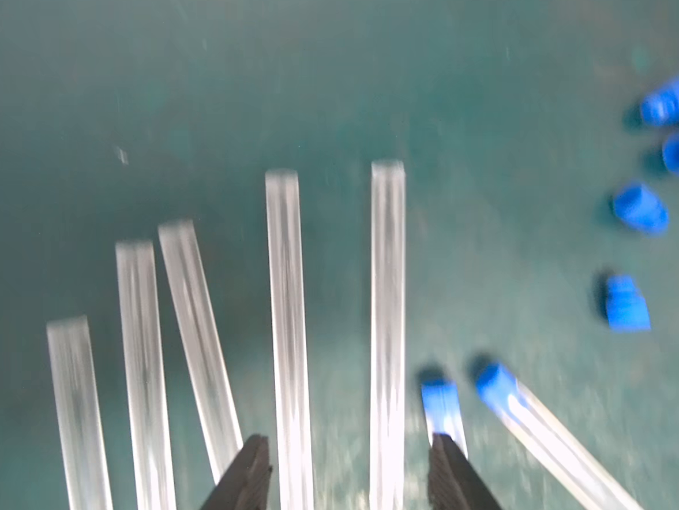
The estimated depth of point [405, 456] from the camera is 17.4 cm.
Point [120, 95] lies at roughly 18.6 cm from the camera.
From the lens, point [510, 162] is about 18.5 cm away.
Straight-line distance, point [645, 364] to point [192, 439]: 21.0 cm.
The direct distance between point [581, 50] and point [510, 162] works out to 6.7 cm.
The Euclidean distance from point [405, 456] to point [120, 95] measures 20.6 cm.
